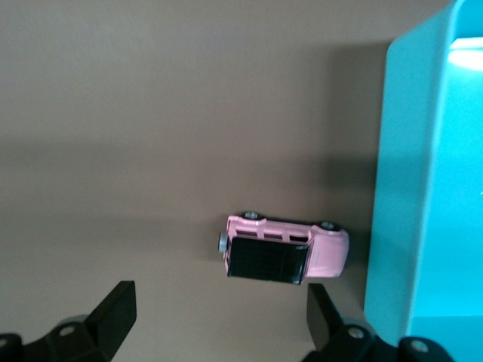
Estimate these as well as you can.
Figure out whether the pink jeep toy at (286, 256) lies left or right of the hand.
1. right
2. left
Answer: 1.
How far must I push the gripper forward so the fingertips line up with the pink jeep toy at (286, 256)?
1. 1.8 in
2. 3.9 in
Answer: 2.
